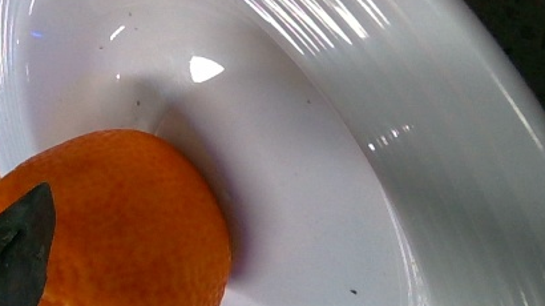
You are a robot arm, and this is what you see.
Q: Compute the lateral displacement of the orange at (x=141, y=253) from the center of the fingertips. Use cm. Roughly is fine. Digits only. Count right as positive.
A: -3
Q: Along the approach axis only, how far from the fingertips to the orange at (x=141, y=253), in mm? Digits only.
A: 15
